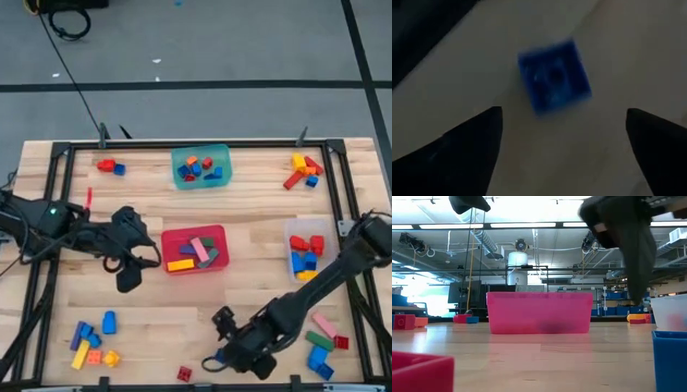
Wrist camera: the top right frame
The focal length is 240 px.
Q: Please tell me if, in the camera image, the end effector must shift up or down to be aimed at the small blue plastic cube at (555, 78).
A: up
